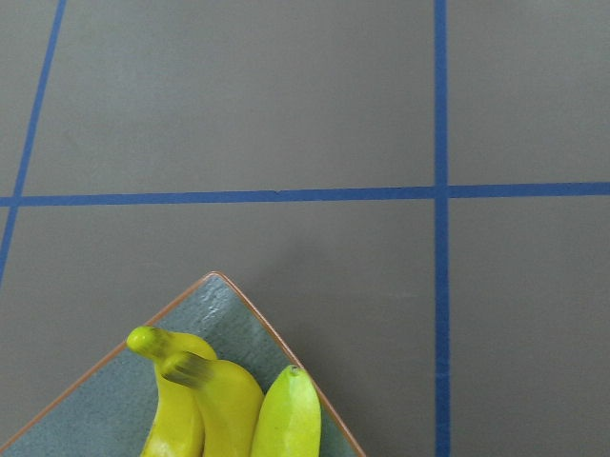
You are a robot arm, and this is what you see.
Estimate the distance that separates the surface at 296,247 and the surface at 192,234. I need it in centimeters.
roughly 9.6 cm

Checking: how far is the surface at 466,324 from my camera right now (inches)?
roughly 12.8 in

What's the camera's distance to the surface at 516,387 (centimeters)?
roughly 30.8 cm

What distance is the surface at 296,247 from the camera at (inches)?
roughly 14.4 in

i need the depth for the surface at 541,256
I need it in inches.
roughly 12.7 in

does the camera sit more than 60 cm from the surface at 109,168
no

